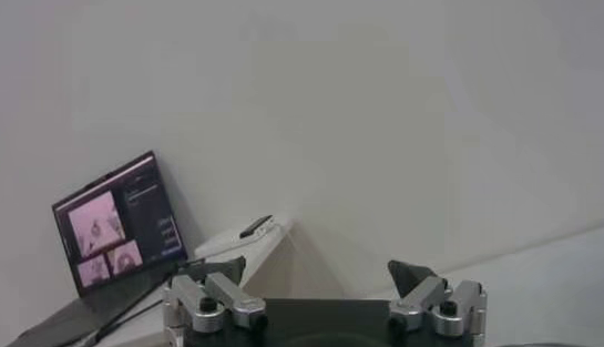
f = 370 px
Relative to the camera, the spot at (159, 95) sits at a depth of 775 millimeters.
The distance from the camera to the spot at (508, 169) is 602 millimeters.
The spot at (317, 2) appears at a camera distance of 640 millimeters.
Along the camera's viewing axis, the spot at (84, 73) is 821 millimeters out.
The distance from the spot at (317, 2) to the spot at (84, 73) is 554 millimeters.
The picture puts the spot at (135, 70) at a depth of 780 millimeters.
